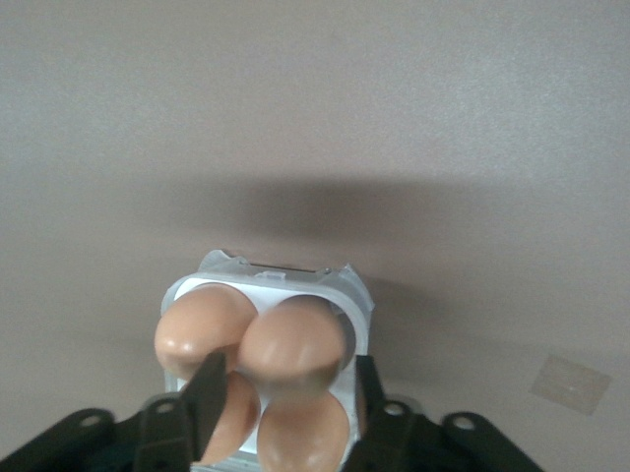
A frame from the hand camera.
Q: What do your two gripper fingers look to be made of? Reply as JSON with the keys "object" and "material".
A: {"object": "gripper fingers", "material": "black plastic or metal"}
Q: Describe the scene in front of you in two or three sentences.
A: A pale carton holding brown eggs sits on a plain, light greyish-beige surface. Your black gripper fingers reach in from the bottom of the view, on either side of the eggs. A soft shadow falls across the surface beyond the carton, and a small tan square patch lies off to the right.
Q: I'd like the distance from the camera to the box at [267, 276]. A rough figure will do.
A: about 18 centimeters
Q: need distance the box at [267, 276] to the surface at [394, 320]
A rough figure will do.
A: about 7 centimeters
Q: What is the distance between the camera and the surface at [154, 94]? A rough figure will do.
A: about 20 centimeters
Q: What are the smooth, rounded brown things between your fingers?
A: They are brown eggs.
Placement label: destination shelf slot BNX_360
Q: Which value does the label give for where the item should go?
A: Shelf slot BNX_360
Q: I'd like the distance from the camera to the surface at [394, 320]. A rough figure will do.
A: about 20 centimeters
